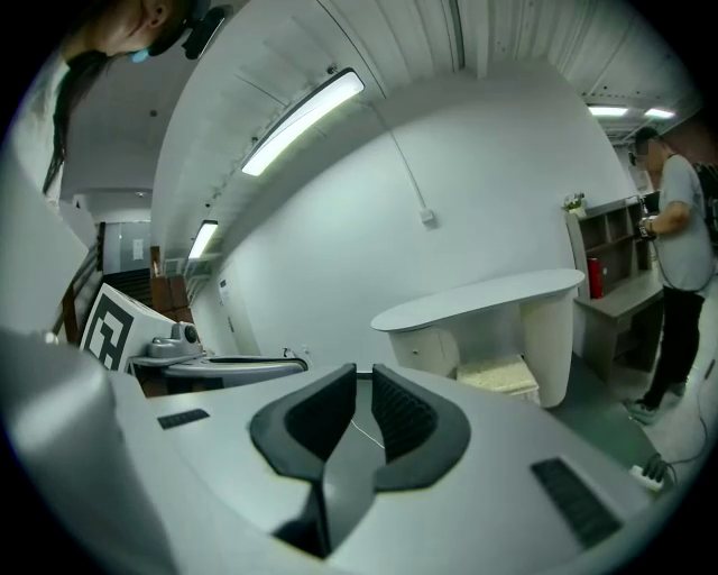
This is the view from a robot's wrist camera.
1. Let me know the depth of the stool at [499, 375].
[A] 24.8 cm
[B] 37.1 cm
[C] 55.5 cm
C
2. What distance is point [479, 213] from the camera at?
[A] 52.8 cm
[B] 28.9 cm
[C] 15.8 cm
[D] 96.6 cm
D
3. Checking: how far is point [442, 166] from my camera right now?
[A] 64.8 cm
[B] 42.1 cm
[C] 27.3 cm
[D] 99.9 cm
D
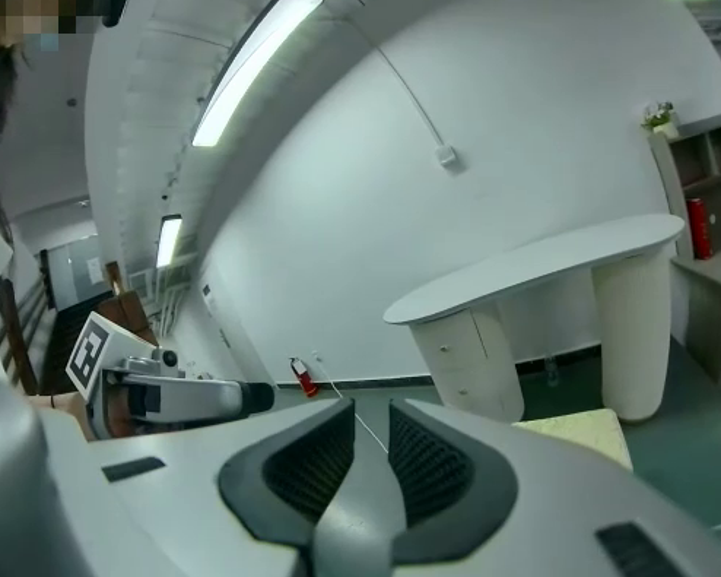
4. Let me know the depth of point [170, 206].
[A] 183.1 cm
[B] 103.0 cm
A
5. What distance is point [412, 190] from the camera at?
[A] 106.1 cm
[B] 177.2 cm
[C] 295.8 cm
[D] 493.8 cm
A
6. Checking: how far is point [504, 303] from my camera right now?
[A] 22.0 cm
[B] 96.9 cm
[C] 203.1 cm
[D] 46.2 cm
B
